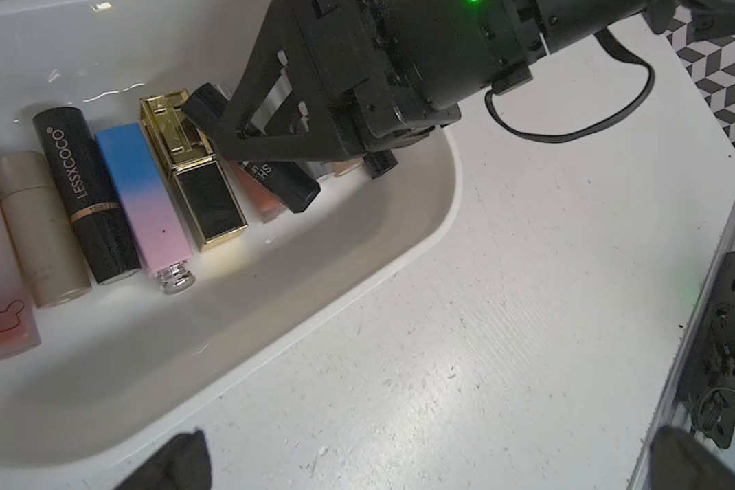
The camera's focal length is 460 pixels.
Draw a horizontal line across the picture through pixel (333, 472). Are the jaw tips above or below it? above
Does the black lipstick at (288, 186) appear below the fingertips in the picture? no
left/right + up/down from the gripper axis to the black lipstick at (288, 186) 6.4cm to the left, 2.9cm down
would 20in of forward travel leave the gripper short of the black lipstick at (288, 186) no
